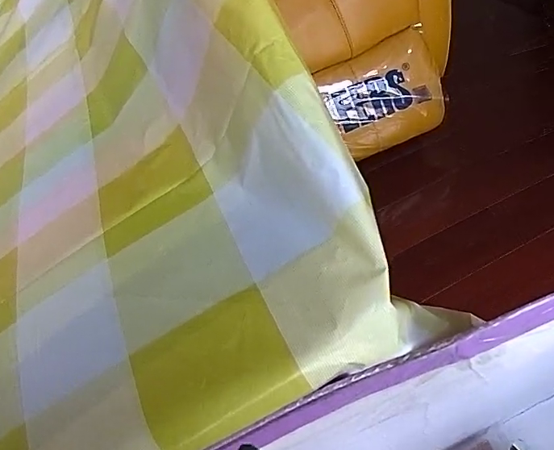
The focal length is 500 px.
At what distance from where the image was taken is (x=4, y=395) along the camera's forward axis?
18.8 cm

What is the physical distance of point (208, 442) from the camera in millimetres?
158

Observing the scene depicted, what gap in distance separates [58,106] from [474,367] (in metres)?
0.329

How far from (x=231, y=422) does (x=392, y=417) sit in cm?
7.2

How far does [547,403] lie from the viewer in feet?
0.775

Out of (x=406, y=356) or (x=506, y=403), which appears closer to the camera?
(x=406, y=356)

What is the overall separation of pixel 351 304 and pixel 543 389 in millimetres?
144

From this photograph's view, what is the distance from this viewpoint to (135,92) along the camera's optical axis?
285mm

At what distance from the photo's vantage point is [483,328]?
166mm

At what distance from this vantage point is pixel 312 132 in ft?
0.600

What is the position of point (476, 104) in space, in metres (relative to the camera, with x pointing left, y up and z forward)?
(-0.482, 0.321, 1.161)

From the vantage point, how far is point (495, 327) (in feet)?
0.543

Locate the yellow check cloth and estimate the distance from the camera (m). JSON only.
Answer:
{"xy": [57, 199], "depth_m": 0.267}

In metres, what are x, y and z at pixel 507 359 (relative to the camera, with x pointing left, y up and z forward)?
(-0.093, -0.054, 0.180)

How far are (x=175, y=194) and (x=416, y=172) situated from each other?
0.889m

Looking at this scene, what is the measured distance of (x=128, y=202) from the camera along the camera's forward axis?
238 millimetres

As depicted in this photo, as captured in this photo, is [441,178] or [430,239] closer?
[430,239]

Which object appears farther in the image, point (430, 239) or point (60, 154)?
point (430, 239)
